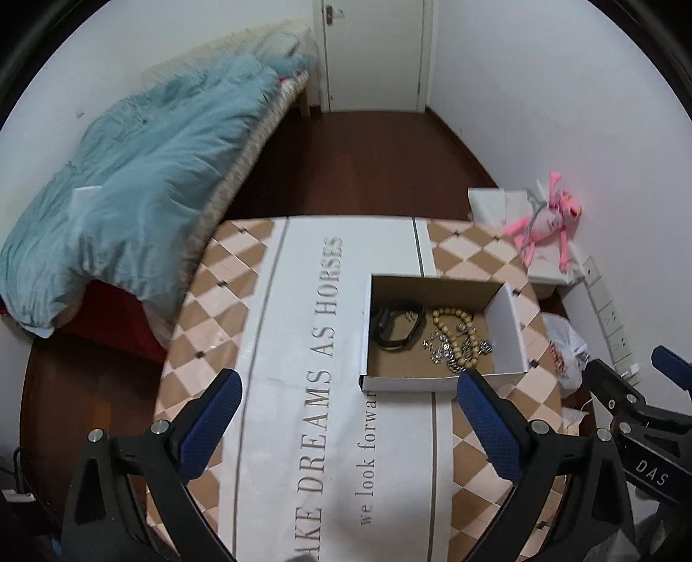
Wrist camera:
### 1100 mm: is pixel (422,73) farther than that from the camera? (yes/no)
yes

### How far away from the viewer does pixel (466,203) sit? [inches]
46.7

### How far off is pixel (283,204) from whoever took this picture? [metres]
1.178

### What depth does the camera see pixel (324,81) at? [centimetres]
168.1

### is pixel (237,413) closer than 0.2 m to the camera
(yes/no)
no

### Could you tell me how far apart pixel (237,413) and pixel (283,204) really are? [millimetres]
1079

